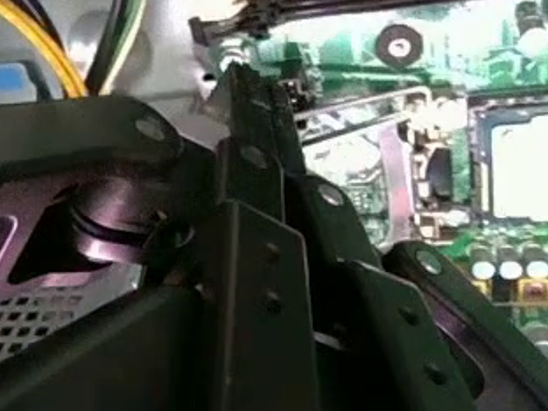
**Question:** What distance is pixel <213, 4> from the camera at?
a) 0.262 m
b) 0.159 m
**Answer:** b

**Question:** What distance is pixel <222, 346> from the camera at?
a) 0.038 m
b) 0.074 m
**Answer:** b

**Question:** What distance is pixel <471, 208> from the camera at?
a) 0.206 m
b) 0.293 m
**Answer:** a

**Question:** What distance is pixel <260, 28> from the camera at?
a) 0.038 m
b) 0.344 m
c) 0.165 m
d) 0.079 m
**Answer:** c

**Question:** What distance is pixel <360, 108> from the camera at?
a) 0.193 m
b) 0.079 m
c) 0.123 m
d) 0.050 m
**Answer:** a

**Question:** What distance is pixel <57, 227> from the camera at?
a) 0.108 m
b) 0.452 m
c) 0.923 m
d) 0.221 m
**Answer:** a

